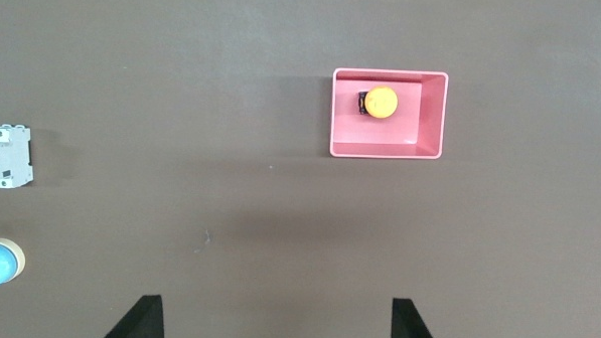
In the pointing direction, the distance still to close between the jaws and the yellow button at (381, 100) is 0.319m.
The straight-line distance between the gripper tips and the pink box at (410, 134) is 0.442m.
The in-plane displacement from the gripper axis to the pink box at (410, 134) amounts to 0.164m to the right and 0.060m up.
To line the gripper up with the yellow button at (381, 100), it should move 0.103m to the right and 0.104m up.
